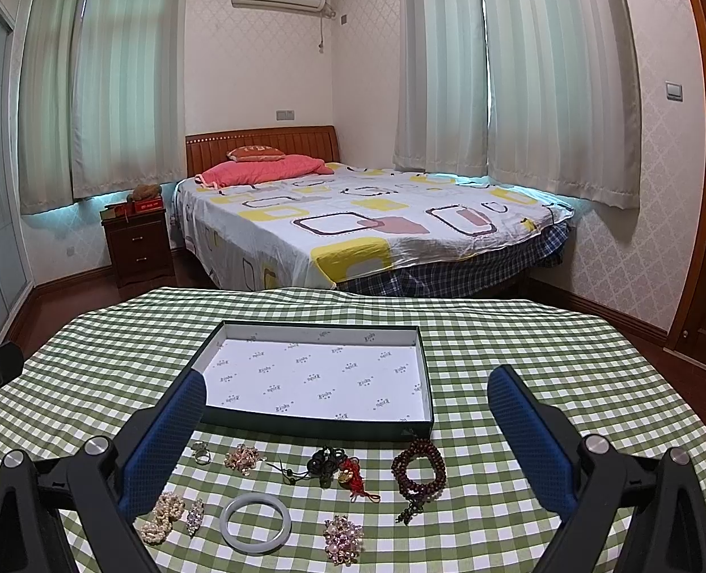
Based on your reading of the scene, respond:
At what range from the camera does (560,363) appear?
490 mm

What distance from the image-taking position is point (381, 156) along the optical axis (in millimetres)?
2659

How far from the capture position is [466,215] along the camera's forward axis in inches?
50.15

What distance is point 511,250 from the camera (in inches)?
49.12

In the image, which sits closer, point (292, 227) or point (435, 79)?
point (292, 227)

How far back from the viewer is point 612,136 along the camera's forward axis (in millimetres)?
1162

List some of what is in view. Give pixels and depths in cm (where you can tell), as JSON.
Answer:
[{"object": "red knotted charm", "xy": [355, 476], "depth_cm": 31.9}, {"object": "wooden bead bracelet", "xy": [419, 468]}]

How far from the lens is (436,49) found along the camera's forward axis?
177.6 cm

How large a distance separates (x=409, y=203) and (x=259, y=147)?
150.7cm

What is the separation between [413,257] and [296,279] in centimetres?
32.8

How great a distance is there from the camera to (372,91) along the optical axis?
252.4 centimetres

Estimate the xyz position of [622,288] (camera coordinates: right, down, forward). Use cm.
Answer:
(137.7, 2.4, 138.5)

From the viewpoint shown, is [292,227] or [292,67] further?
[292,67]

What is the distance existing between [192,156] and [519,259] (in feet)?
7.678

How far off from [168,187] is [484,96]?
2272 mm

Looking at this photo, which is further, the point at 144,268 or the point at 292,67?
the point at 292,67

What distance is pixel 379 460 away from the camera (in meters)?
0.352

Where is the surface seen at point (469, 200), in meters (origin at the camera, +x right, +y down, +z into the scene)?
(0.517, -0.374, 1.443)
